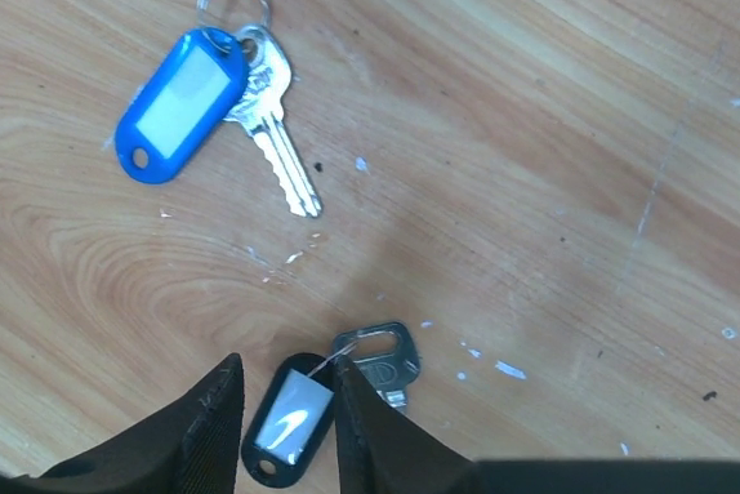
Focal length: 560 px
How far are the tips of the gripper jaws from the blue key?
8 cm
